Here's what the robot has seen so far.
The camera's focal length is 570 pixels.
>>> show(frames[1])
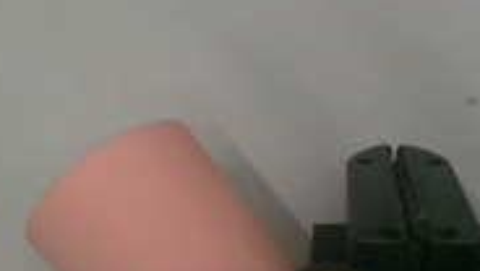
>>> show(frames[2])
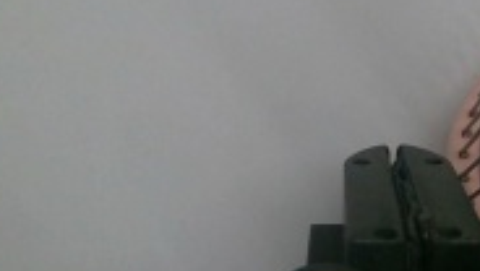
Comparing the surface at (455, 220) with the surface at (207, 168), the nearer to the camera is the surface at (455, 220).
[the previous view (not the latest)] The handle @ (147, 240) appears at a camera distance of 0.101 m.
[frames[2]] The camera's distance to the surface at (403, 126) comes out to 0.120 m.
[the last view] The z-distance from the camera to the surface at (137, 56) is 0.131 m.
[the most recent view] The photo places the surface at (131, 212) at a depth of 0.124 m.
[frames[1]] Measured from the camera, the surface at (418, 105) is 0.116 m away.
